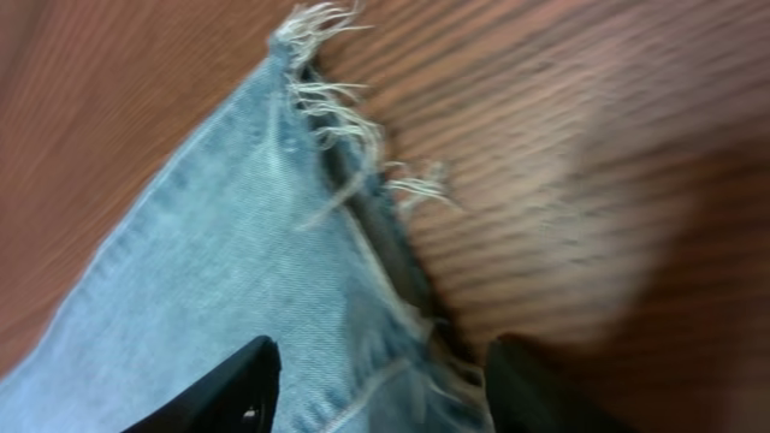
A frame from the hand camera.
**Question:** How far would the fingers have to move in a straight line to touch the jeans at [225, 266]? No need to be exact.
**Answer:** 85 millimetres

